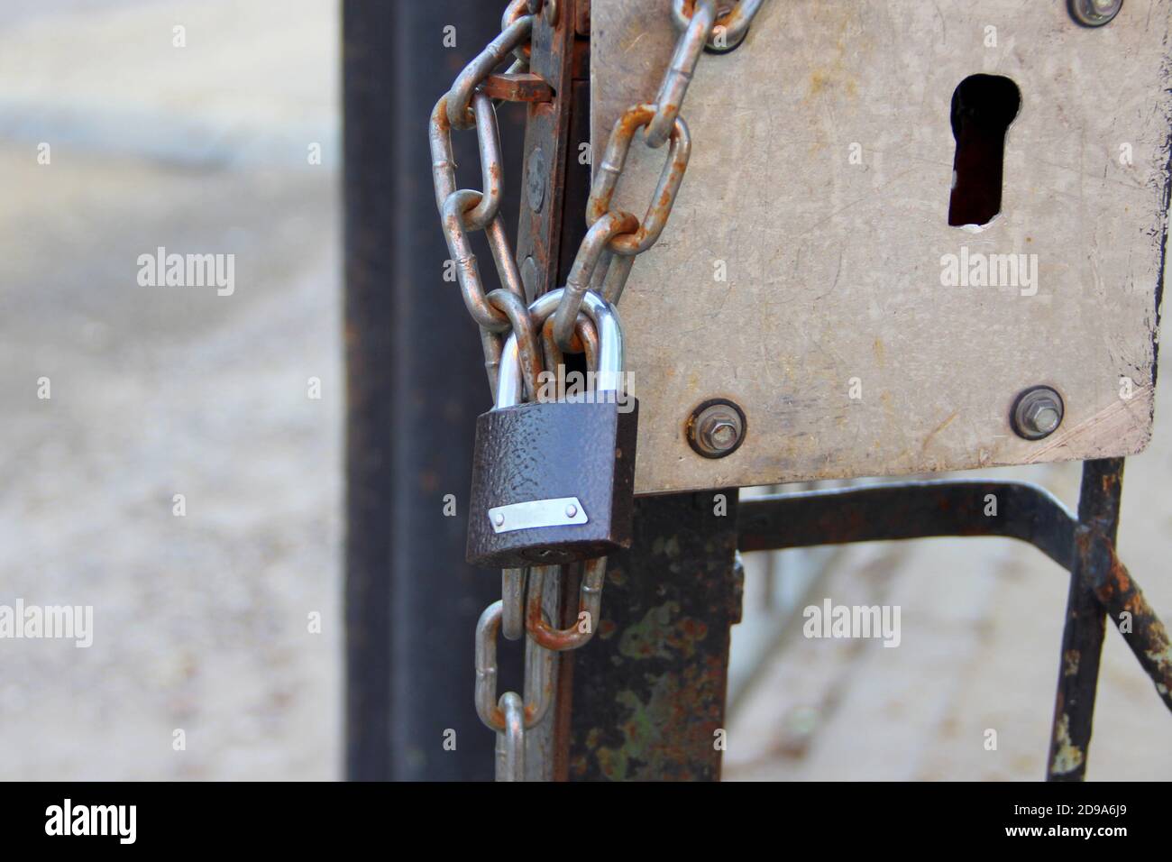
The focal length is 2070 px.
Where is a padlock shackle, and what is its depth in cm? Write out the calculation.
Location: (605, 348)
Edge pixels: (499, 373), (621, 325)
Size in pixels = sqrt((621 - 499)^2 + (373 - 325)^2) = 131 px
Physical size ≈ 3.9 cm
Distance = focal length * physical size / size in pixels = 2070 * 3.9 / 131 = 61.6 cm
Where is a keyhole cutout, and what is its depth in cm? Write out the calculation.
Location: (980, 145)
Edge pixels: (971, 224), (989, 75)
Size in pixels = sqrt((989 - 971)^2 + (224 - 75)^2) = 150 px
Physical size ≈ 4.9 cm
Distance = focal length * physical size / size in pixels = 2070 * 4.9 / 150 = 67.6 cm
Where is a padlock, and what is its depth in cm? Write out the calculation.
Location: (555, 460)
Edge pixels: (526, 565), (600, 298)
Size in pixels = sqrt((600 - 526)^2 + (565 - 298)^2) = 277 px
Physical size ≈ 8.3 cm
Distance = focal length * physical size / size in pixels = 2070 * 8.3 / 277 = 62.0 cm
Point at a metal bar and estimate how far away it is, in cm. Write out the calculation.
Location: (909, 515)
Edge pixels: (737, 518), (1070, 515)
Size in pixels = sqrt((1070 - 737)^2 + (518 - 515)^2) = 333 px
Physical size ≈ 12.8 cm
Distance = focal length * physical size / size in pixels = 2070 * 12.8 / 333 = 79.6 cm
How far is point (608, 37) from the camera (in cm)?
62.6
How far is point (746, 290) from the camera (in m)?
0.653
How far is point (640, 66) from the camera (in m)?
0.630
